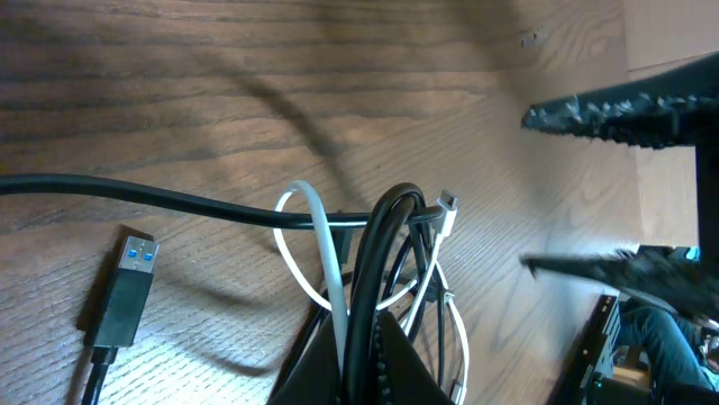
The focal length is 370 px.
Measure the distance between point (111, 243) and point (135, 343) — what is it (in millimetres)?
41

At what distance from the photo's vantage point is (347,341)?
6.3cm

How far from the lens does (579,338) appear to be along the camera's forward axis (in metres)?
0.528

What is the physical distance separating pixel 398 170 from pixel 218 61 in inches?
5.17

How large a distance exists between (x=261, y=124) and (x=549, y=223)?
391 mm

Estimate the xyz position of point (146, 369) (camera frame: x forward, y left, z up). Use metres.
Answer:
(0.145, 0.086, -0.067)

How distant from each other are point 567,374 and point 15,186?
1.928 feet

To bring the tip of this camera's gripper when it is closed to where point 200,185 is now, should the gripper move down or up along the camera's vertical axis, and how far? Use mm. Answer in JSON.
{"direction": "up", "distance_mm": 42}

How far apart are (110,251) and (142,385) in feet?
0.181

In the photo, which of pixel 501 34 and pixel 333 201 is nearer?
pixel 333 201

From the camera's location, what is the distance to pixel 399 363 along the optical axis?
66 mm

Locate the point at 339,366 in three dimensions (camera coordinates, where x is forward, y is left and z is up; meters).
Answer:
(0.068, 0.004, -0.030)

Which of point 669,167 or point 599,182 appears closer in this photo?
point 599,182

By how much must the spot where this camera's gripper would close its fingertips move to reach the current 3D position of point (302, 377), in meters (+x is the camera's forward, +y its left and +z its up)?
(-0.034, 0.009, 0.004)

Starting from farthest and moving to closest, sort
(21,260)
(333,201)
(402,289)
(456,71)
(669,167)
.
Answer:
(669,167) > (456,71) > (402,289) > (333,201) > (21,260)

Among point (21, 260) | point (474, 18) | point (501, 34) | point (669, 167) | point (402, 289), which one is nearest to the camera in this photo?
point (21, 260)

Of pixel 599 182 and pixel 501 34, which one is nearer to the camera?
pixel 501 34

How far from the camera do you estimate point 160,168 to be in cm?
14.9

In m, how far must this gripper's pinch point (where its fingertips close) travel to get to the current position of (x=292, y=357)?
0.114

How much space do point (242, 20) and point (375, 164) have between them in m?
0.111

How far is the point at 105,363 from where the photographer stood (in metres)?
0.133

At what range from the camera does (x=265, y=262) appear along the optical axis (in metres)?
0.182

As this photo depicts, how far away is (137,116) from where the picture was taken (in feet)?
0.470

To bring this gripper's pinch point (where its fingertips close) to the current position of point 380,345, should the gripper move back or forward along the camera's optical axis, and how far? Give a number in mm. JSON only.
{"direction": "back", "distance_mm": 22}

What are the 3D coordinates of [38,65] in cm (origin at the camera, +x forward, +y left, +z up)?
(12.3, 11.0, 4.7)

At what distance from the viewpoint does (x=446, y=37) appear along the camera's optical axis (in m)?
0.294

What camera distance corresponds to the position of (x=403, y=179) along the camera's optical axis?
0.255 metres
